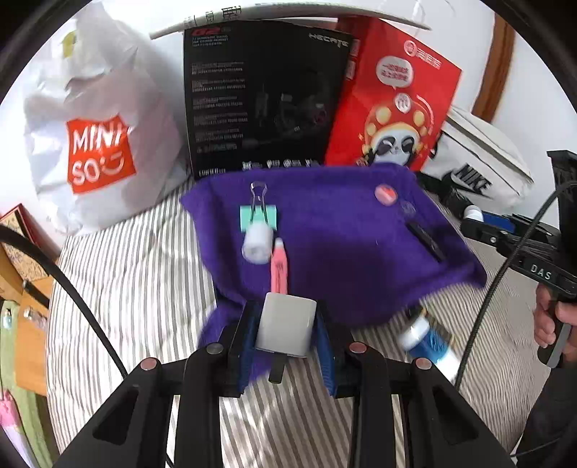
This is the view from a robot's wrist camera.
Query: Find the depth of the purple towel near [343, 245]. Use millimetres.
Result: roughly 254 mm
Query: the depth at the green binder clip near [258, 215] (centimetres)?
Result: roughly 24.5 cm
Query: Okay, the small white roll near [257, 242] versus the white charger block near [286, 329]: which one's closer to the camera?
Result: the white charger block
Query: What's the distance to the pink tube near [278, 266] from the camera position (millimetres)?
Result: roughly 214 mm
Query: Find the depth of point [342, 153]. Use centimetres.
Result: roughly 31.5 cm
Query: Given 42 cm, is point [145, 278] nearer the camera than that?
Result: yes
